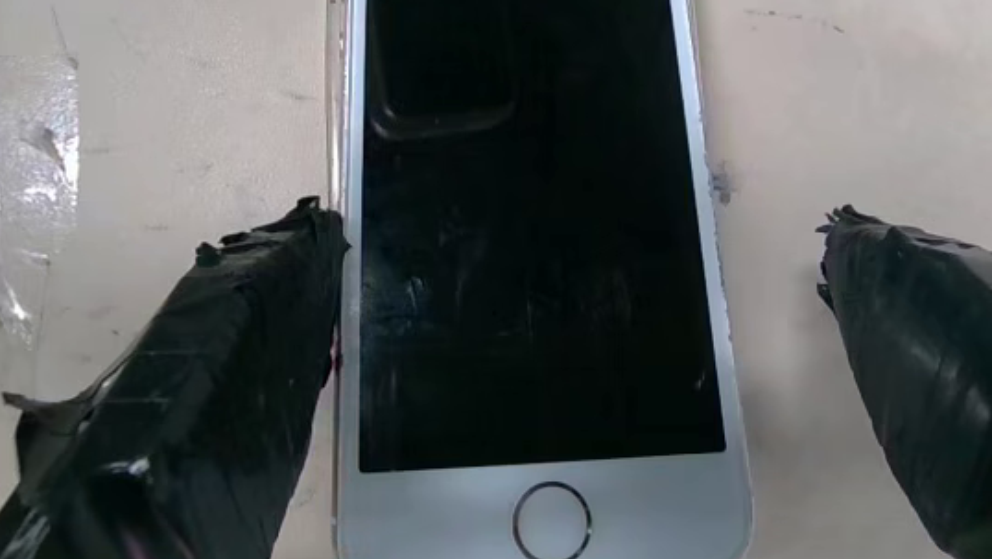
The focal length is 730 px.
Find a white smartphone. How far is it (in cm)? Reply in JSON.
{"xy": [541, 427], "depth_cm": 10.0}
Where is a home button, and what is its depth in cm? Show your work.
Pixel: (552, 515)
Opposite edges: (523, 496), (579, 552)
Size in pixels = √((579 − 523)² + (552 − 496)²) = 79 px
Real size ≈ 1.1 cm
Depth = focal length × real size ÷ size in pixels = 730 × 1.1 ÷ 79 = 10.2 cm
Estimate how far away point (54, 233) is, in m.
0.11
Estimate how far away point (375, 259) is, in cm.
10.5
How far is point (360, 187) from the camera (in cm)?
10.9
